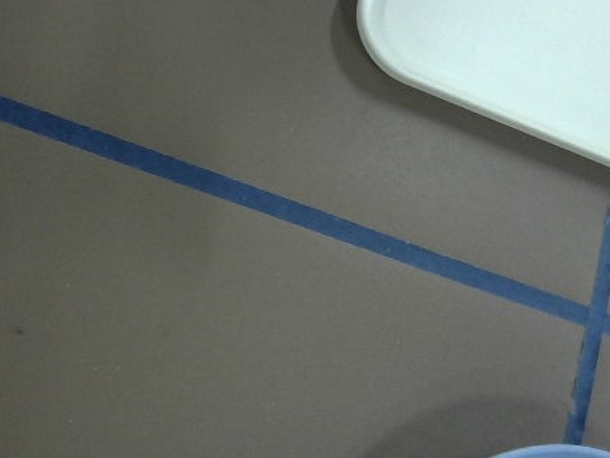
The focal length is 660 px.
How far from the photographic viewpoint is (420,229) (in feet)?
1.01

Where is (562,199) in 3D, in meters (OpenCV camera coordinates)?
(0.127, -0.015, 0.332)

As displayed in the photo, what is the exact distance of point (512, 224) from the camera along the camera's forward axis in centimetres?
32.2

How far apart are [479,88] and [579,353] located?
0.447ft

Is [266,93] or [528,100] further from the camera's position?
[528,100]

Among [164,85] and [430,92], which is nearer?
[164,85]

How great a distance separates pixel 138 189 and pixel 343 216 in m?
0.09

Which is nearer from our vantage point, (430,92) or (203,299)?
(203,299)

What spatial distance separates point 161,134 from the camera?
278 mm

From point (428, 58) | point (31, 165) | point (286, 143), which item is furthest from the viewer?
point (428, 58)

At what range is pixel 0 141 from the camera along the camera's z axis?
10.19 inches

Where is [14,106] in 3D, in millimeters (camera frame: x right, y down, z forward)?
(-119, -50, 262)

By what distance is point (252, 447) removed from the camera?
10.78 inches

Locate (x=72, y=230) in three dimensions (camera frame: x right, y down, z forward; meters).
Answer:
(-0.095, 0.001, 0.263)

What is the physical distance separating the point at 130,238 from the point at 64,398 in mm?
68

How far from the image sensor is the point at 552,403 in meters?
0.32

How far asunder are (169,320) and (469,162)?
160mm

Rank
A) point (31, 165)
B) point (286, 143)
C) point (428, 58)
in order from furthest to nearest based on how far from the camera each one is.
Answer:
point (428, 58), point (286, 143), point (31, 165)

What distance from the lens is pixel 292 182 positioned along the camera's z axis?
0.29 metres

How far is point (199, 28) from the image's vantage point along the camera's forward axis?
288mm

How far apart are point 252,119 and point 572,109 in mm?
164

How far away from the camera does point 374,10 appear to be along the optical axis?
0.31 metres

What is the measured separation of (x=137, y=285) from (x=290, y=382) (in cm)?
7.7
